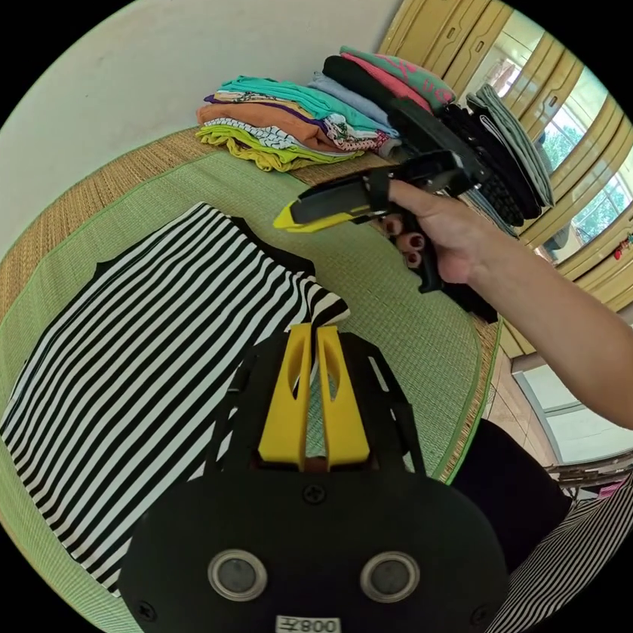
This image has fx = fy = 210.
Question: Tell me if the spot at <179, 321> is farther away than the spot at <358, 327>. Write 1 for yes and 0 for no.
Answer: 0

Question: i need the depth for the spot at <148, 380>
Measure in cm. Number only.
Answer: 14.3

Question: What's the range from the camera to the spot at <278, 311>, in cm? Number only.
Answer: 20.0

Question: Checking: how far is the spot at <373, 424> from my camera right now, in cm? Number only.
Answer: 6.7

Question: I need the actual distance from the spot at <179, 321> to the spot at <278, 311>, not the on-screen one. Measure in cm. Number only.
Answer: 9.6

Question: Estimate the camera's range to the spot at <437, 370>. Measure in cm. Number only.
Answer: 22.1

